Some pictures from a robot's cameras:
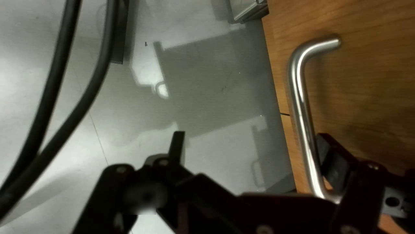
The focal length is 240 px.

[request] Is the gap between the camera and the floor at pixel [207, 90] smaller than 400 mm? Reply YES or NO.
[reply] NO
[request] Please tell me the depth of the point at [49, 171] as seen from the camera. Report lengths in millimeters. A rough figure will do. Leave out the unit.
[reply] 865
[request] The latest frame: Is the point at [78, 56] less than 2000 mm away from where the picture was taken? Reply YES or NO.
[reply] YES
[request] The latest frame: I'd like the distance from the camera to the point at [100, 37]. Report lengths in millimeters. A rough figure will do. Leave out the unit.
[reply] 844
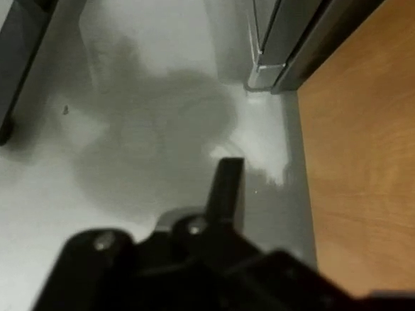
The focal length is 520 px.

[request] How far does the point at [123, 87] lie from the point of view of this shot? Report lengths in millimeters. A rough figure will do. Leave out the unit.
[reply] 1016
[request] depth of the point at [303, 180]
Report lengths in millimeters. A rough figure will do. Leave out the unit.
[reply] 993
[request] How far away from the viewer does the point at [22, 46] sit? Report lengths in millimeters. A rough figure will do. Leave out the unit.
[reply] 936
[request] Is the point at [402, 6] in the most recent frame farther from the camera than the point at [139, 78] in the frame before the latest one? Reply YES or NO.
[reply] NO
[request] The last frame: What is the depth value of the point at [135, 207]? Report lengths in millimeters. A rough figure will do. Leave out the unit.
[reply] 1008
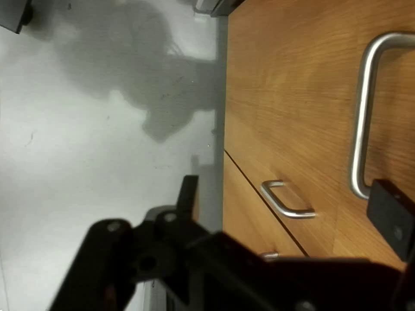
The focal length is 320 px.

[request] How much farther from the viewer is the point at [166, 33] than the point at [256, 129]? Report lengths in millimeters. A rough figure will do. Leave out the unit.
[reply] 351
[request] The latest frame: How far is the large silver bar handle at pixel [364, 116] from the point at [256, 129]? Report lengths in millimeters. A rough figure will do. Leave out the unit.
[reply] 380
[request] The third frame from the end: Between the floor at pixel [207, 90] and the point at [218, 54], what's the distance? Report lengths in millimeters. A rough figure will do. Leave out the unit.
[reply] 153
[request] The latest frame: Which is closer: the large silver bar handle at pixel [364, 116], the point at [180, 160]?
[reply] large silver bar handle at pixel [364, 116]
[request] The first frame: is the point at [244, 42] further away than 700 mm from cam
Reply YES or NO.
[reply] YES
